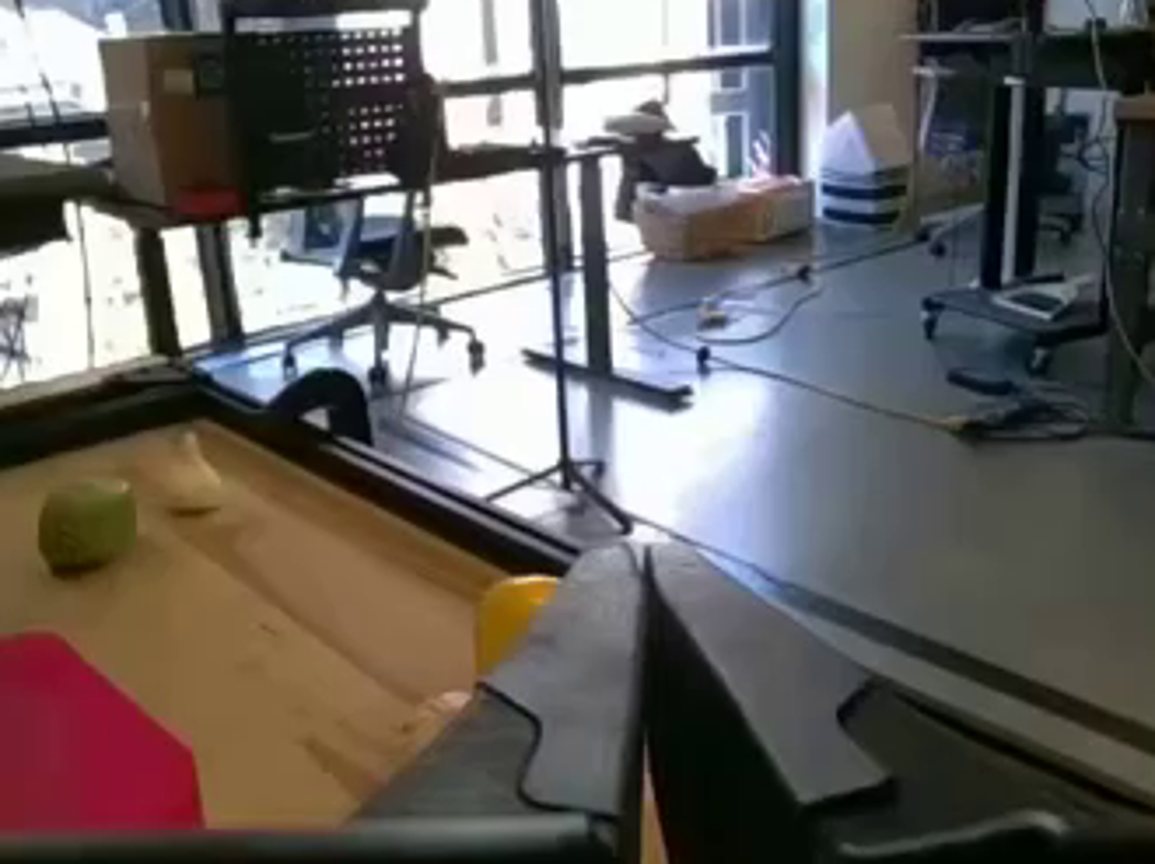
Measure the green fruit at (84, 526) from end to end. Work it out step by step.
Physical span: about 4.5 cm
Endpoints: (40, 526), (134, 526)
Apparent span = 134 - 40 = 94 px
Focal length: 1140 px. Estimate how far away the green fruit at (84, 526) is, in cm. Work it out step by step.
Depth = focal length * physical span / apparent span = 1140 * 4.5 / 94 = 54.6 cm
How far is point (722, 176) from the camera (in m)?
4.75
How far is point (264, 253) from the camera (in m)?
3.65
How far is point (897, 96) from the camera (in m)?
4.69
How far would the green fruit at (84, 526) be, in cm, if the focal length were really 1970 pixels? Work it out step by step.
Depth = focal length * physical span / apparent span = 1970 * 4.5 / 94 = 94.3 cm
